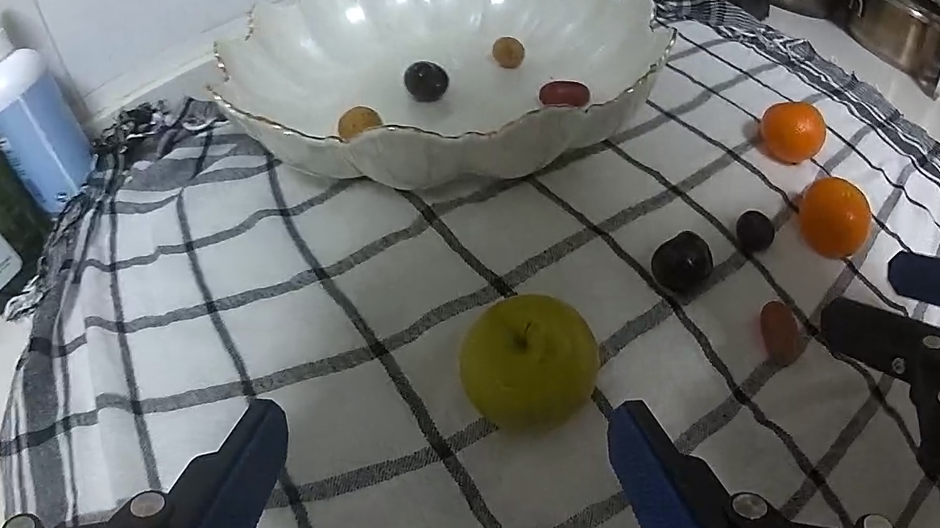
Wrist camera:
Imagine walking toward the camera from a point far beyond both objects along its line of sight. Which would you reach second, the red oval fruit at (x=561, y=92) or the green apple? the green apple
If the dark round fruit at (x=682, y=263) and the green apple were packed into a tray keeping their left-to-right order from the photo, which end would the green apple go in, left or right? left
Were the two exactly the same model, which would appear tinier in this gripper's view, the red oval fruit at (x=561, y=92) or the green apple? the red oval fruit
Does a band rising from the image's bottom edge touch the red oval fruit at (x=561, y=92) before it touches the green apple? no
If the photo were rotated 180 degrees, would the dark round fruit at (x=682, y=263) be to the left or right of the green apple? left
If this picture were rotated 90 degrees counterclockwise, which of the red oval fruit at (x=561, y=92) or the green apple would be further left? the red oval fruit
